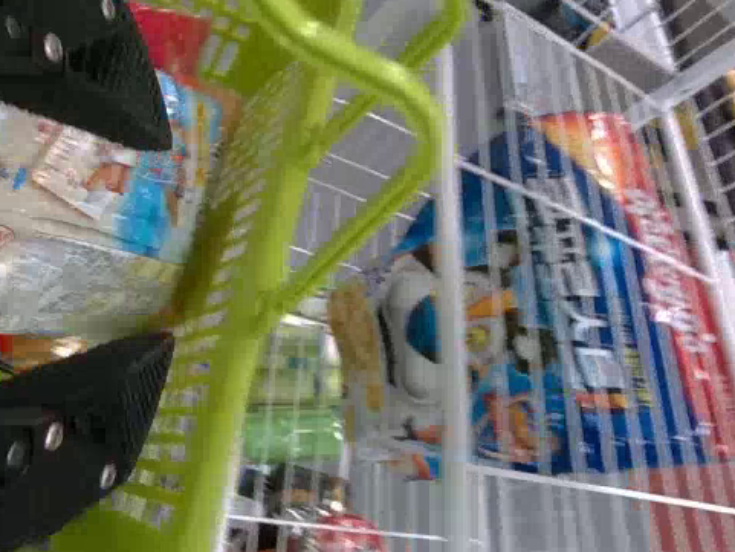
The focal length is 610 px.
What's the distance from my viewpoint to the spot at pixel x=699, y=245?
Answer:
Maybe 0.448 m.
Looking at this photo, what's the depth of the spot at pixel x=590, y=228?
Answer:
Maybe 0.428 m.
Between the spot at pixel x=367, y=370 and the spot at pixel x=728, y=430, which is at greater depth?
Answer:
The spot at pixel x=367, y=370 lies farther out.
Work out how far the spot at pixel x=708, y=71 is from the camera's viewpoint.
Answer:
That's 0.473 m.
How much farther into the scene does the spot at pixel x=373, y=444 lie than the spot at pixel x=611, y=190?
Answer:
by 0.068 m
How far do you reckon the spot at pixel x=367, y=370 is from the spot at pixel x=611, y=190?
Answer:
0.245 m
